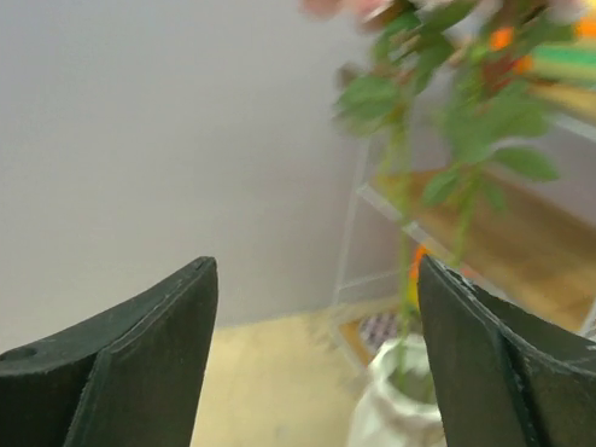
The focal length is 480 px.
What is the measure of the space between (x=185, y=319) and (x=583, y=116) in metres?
0.309

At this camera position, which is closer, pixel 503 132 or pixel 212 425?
pixel 503 132

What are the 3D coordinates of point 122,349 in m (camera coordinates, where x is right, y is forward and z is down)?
(-0.029, 0.081, 0.021)

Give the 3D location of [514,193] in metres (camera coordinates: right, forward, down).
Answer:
(0.263, 0.561, -0.036)

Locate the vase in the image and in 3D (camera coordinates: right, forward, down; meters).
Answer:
(395, 418), at (0.066, 0.321, 0.132)

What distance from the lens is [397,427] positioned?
12.74 inches

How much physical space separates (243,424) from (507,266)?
0.345m

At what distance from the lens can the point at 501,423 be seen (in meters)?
0.079

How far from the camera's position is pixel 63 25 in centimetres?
44.1

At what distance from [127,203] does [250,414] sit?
0.285 metres

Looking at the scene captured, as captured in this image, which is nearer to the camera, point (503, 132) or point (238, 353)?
point (503, 132)

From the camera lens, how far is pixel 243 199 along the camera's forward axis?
1.952 feet

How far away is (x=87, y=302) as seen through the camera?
1.946ft

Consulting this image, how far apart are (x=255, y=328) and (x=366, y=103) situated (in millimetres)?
466

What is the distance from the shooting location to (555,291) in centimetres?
40.2

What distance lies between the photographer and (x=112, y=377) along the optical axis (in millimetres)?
77

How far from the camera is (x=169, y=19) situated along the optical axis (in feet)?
1.534

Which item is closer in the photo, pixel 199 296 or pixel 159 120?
pixel 199 296
